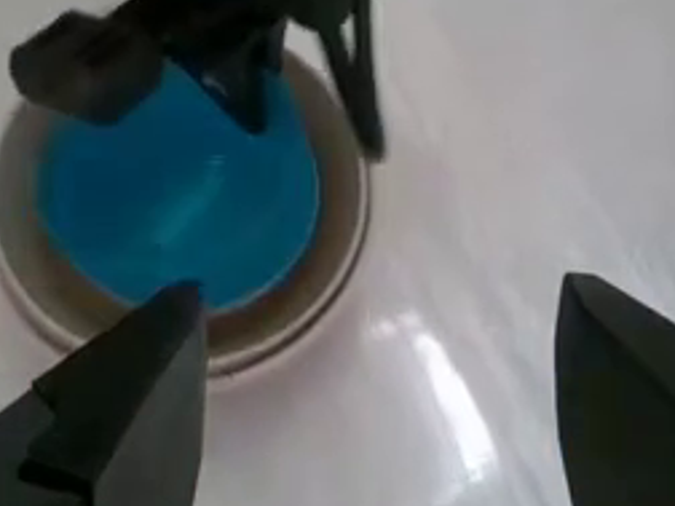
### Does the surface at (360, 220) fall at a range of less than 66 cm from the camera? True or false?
true

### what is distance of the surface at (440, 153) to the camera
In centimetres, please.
I'd estimate 52.9 cm.

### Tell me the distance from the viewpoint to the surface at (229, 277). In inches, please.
I'd say 15.2 in.

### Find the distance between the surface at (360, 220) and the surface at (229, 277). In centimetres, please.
Best guess: 6.6 cm.

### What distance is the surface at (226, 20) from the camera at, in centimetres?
Somewhere near 33.5 cm.

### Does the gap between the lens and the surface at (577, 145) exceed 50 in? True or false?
false

